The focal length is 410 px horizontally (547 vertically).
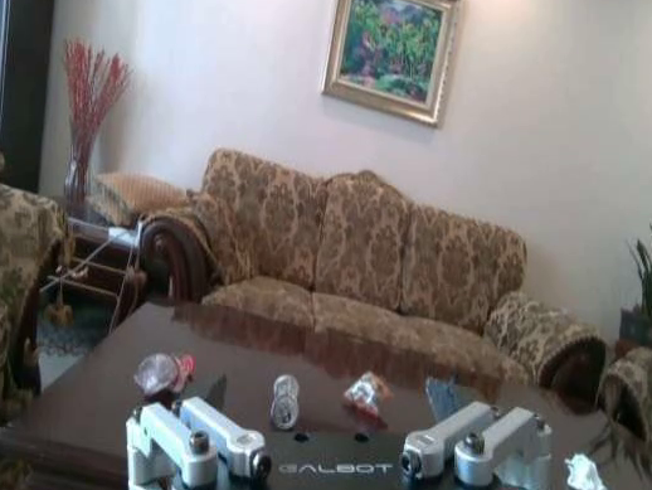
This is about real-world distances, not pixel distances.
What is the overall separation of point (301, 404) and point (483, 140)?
237.0 centimetres

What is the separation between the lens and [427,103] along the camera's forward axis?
2.845m

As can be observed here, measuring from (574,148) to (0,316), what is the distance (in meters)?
3.309

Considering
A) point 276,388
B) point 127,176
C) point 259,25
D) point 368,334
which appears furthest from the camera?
point 259,25

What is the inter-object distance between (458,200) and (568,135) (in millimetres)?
827

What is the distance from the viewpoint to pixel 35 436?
0.658 meters

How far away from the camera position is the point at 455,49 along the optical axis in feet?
9.288

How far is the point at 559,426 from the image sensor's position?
1346 mm

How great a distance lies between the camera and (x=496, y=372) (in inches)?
78.87

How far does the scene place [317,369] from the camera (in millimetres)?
1238

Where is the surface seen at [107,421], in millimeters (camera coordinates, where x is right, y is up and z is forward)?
(-412, -249, 740)

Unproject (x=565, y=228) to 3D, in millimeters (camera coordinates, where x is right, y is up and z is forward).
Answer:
(1690, 86, 2985)

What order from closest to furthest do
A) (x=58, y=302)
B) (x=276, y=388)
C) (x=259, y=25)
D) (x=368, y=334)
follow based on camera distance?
(x=276, y=388), (x=58, y=302), (x=368, y=334), (x=259, y=25)

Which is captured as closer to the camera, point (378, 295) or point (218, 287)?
point (218, 287)

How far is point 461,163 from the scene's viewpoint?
2898 mm

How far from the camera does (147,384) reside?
0.805 m

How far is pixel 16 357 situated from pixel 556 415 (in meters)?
1.856

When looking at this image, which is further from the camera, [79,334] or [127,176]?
[127,176]

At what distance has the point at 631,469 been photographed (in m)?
1.190

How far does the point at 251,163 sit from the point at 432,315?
1.321 m

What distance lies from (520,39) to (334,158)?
4.580ft

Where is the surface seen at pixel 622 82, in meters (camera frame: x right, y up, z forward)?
(2.035, 0.838, 2.936)

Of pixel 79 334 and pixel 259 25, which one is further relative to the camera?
pixel 259 25
